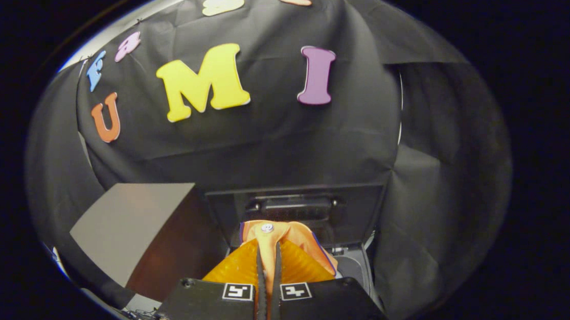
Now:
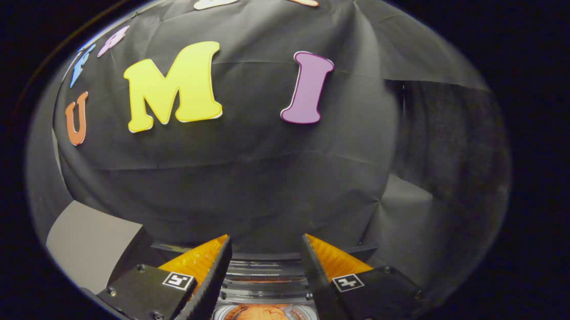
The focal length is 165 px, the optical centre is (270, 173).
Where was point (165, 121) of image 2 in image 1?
[202, 110]
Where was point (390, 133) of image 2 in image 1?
[392, 108]
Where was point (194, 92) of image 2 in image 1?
[225, 85]
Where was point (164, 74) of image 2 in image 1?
[196, 72]
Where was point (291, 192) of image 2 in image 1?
[314, 165]
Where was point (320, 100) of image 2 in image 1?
[328, 85]
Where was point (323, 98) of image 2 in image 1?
[331, 83]
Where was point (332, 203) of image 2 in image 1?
[350, 173]
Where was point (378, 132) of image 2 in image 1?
[381, 108]
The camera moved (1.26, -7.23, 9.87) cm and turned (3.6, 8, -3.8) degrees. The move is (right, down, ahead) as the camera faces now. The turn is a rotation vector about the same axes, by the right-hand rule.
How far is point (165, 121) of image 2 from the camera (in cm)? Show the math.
Same point in image 1: (202, 110)
Lens distortion: too large to triangulate
Depth ≈ 40.5 cm
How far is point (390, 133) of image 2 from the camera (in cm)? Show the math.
Same point in image 1: (392, 108)
Lens distortion: too large to triangulate
Depth ≈ 41.8 cm
